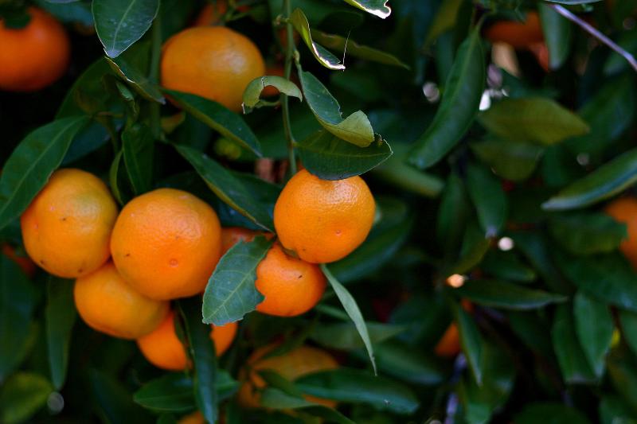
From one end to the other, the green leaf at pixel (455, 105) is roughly 0.089 m.
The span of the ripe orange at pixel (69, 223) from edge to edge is 0.060 m.
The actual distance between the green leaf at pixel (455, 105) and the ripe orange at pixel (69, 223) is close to 0.237 m.
